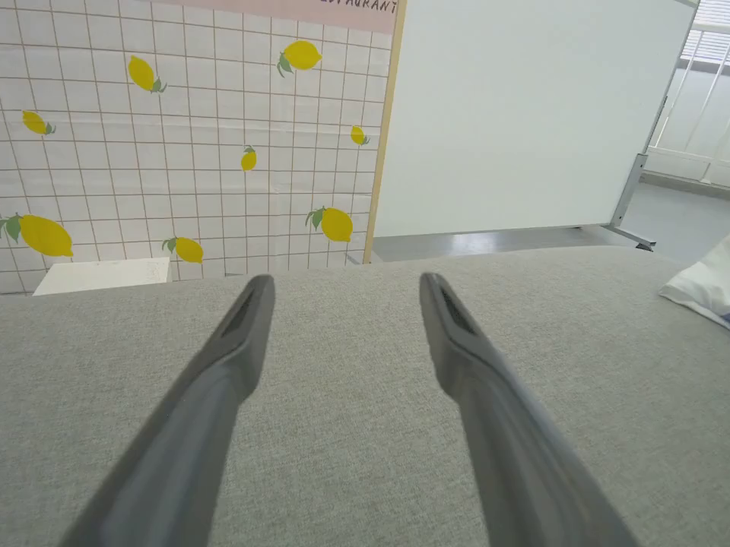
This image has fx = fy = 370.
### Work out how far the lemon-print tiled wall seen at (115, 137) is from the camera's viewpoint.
623 millimeters

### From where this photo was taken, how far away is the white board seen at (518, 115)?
1144 millimeters

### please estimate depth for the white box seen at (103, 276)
684 millimeters

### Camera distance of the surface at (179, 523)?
53 millimeters

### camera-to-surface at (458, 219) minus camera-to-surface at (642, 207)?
-982 millimeters

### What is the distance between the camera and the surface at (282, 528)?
152 millimeters

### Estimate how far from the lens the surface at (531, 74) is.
1090 millimeters

